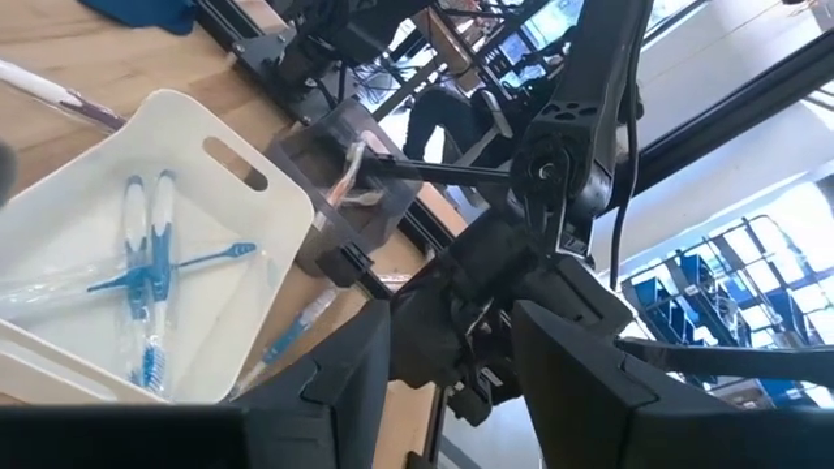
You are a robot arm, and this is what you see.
**Question:** For the shortest reach from an image edge to the white tray at pixel (x=61, y=233), should the arm enter from the right or left edge?
1: right 2: left
**Answer:** 2: left

**Question:** After turning this image 90 degrees to the right, is the white tray at pixel (x=61, y=233) in the bottom or top half?
1: top 2: bottom
**Answer:** 1: top

